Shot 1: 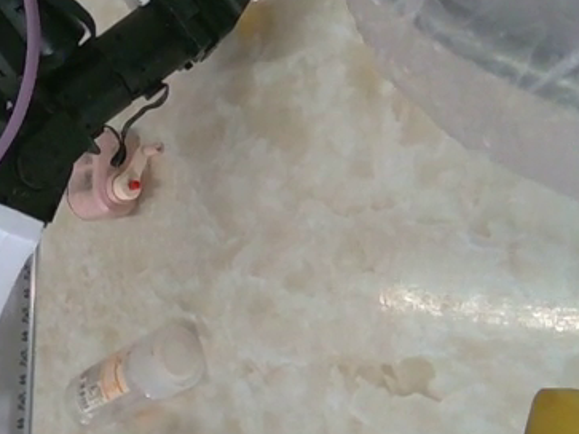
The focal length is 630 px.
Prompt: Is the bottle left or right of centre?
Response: left

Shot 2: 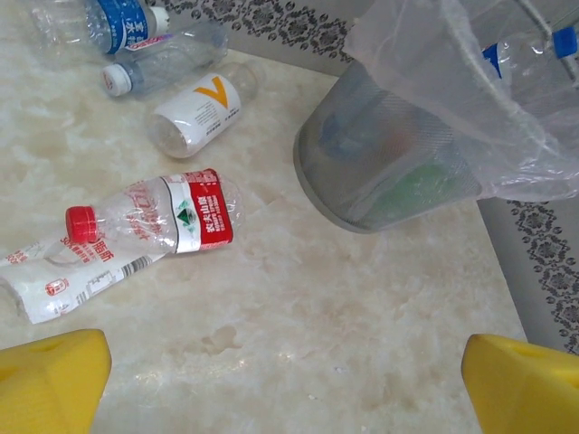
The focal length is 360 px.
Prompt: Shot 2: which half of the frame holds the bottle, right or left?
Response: left

